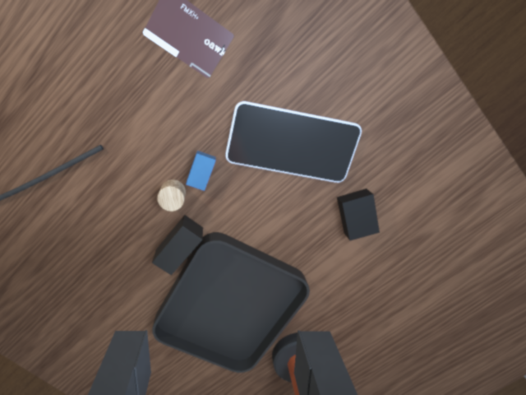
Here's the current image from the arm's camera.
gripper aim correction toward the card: 4 cm left and 16 cm up
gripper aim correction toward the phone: 8 cm right and 4 cm up
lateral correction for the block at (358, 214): 17 cm right
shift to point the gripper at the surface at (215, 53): 1 cm left and 14 cm up
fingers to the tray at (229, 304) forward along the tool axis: 31 cm
